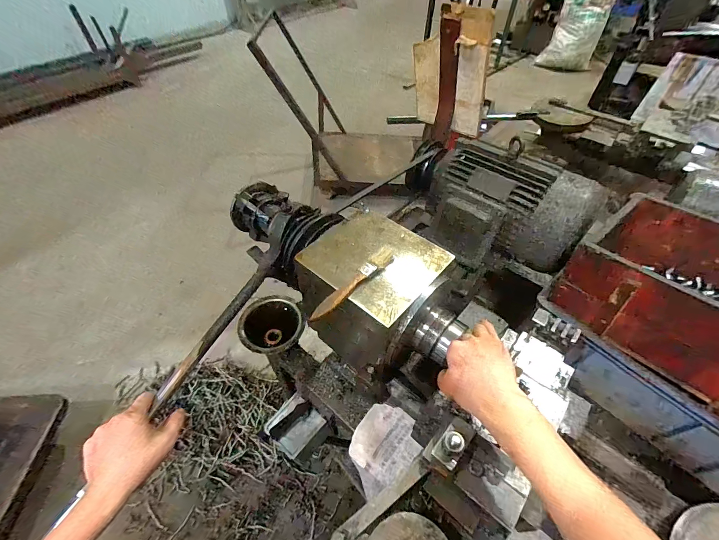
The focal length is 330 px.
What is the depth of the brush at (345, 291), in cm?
42.3
